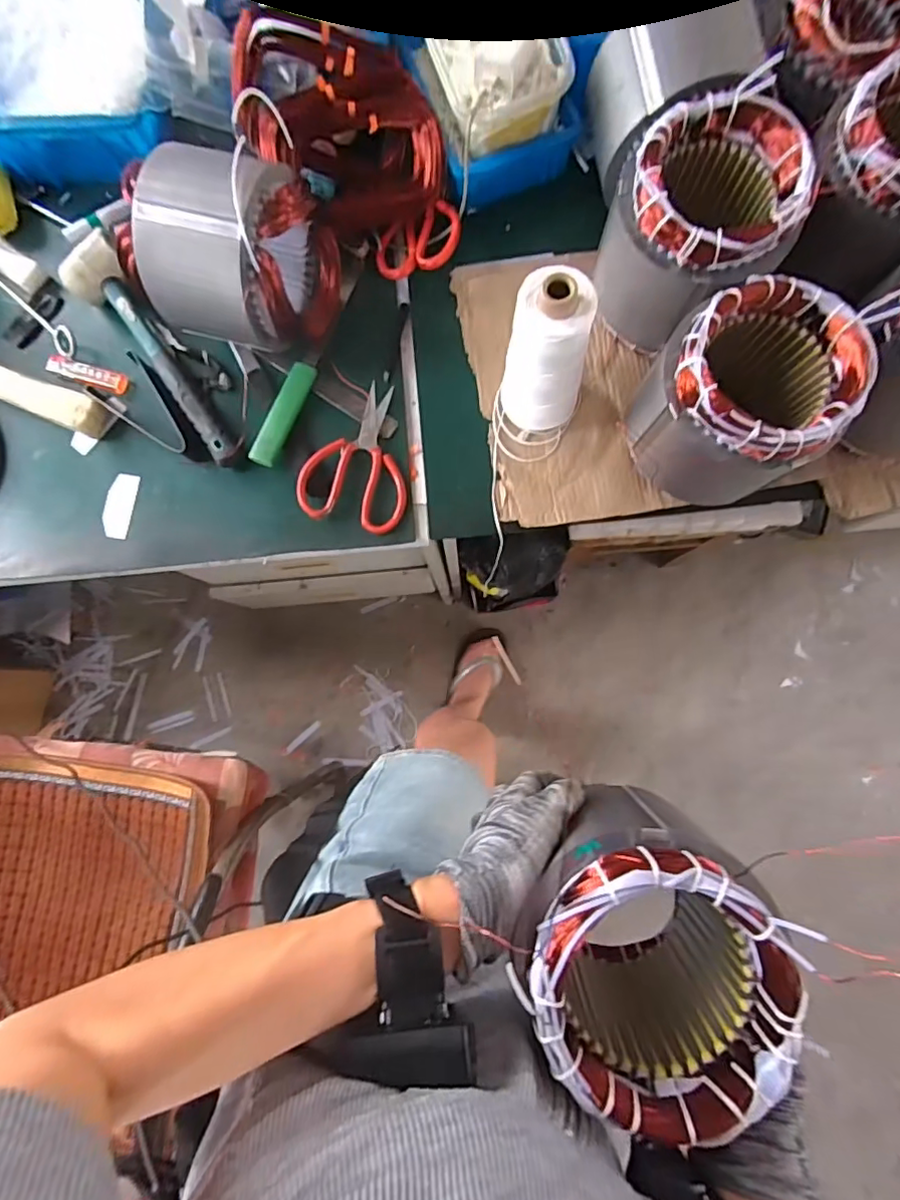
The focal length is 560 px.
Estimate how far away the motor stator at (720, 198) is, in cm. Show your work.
Opposite edges: (594, 284), (810, 137)
Real size parallel to the image plane ~ 23.9 cm
Size in pixels = sqrt((810 - 594)**2 + (284 - 137)**2) = 261 px
Depth = focal length * real size / size in pixels = 560 * 23.9 / 261 = 51.3 cm
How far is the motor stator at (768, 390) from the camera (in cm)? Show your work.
Opposite edges: (827, 290), (677, 498)
Real size parallel to the image plane ~ 22.5 cm
Size in pixels = sqrt((827 - 677)**2 + (498 - 290)**2) = 256 px
Depth = focal length * real size / size in pixels = 560 * 22.5 / 256 = 49.2 cm
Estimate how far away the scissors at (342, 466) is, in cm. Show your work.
Opposite edges: (374, 381), (375, 536)
Real size parallel to the image plane ~ 16.1 cm
Size in pixels = sqrt((375 - 374)**2 + (536 - 381)**2) = 155 px
Depth = focal length * real size / size in pixels = 560 * 16.1 / 155 = 58.2 cm
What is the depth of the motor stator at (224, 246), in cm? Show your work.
Opposite edges: (131, 249), (339, 249)
Real size parallel to the image plane ~ 20.2 cm
Size in pixels = 339 - 131 = 208 px
Depth = focal length * real size / size in pixels = 560 * 20.2 / 208 = 54.4 cm
